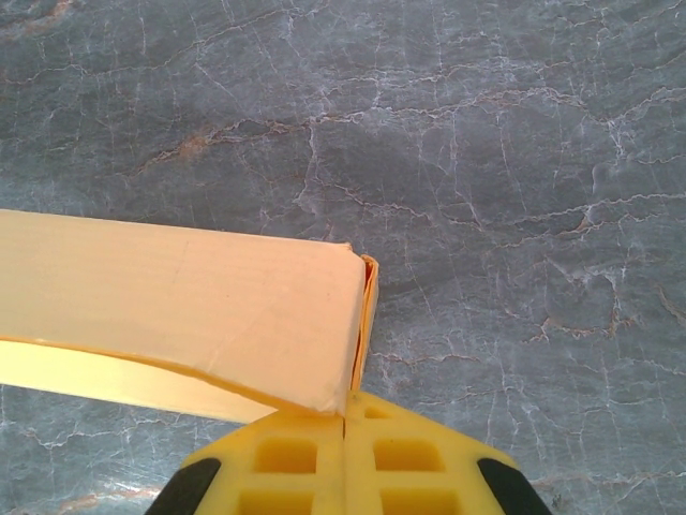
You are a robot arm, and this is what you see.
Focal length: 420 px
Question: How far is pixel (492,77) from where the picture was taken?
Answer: ~20.8 centimeters

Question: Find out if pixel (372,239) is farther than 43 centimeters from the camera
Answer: nope

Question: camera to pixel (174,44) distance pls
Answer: ~22.2 centimeters

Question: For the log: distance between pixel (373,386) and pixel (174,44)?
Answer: ~20.4 centimeters

